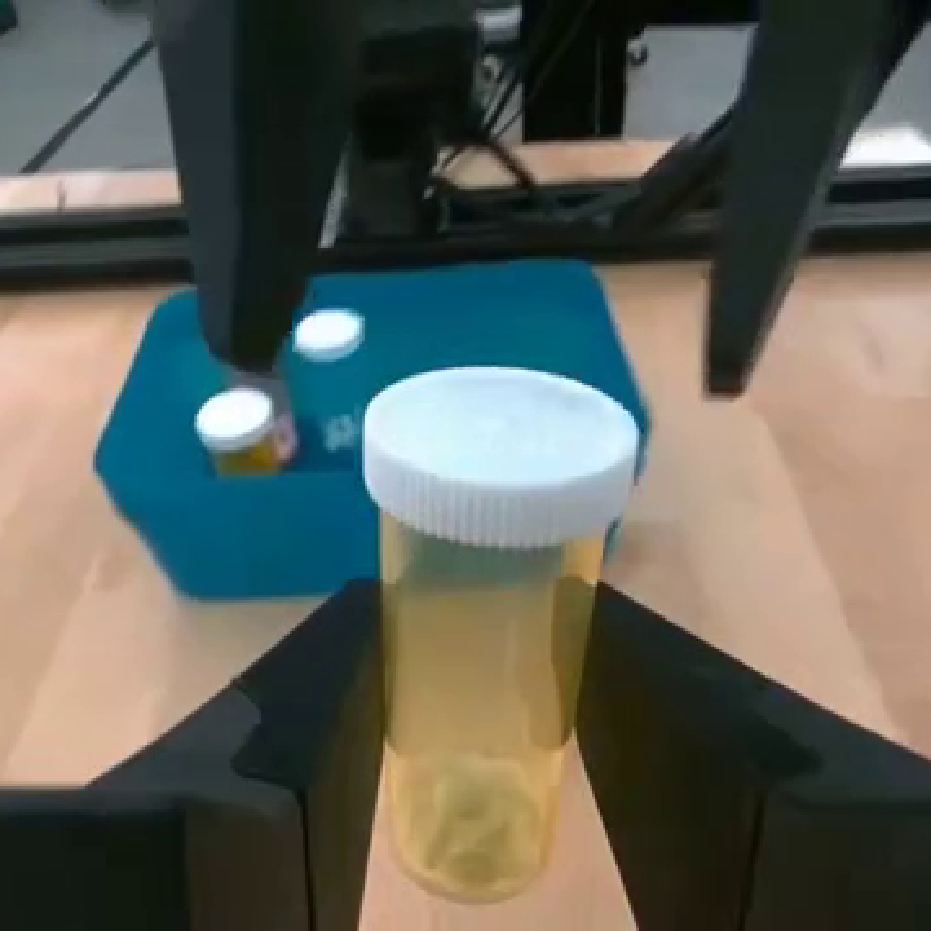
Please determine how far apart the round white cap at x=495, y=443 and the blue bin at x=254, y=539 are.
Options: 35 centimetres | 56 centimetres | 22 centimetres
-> 22 centimetres
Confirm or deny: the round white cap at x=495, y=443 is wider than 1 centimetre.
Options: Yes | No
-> Yes
